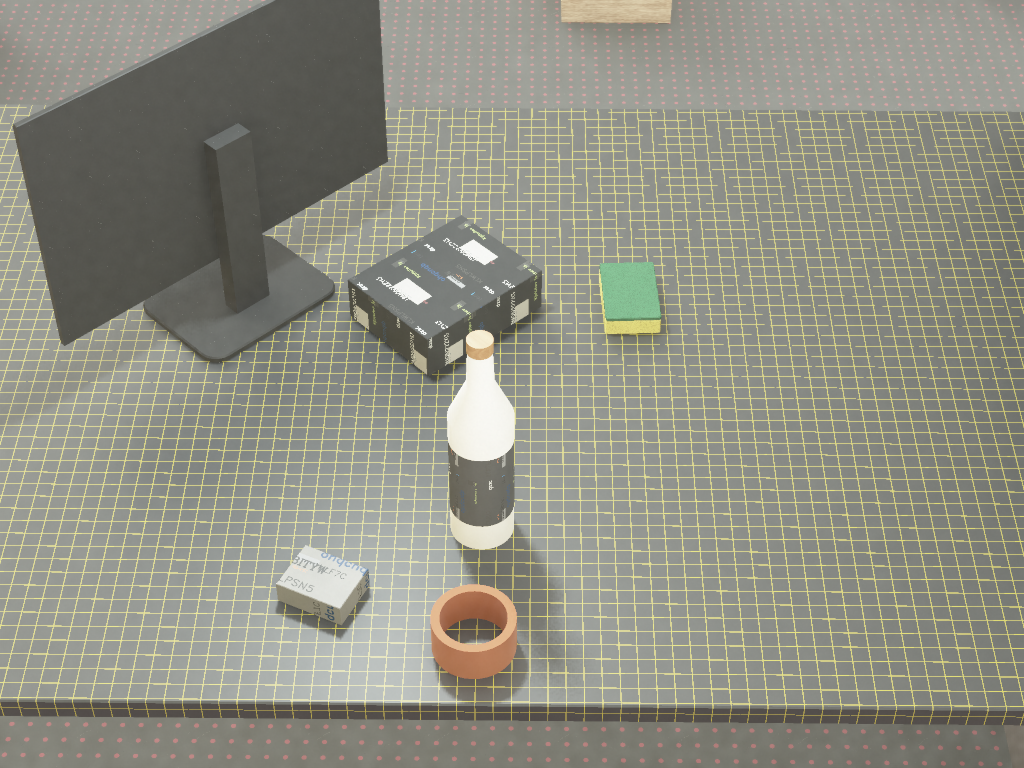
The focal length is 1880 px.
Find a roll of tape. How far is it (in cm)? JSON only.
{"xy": [471, 608], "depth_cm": 213.3}
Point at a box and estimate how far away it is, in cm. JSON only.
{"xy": [323, 584], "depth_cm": 214.2}
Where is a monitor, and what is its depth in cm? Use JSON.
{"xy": [206, 173], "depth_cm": 236.8}
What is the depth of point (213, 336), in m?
2.475
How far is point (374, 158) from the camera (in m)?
2.591
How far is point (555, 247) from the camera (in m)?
2.624
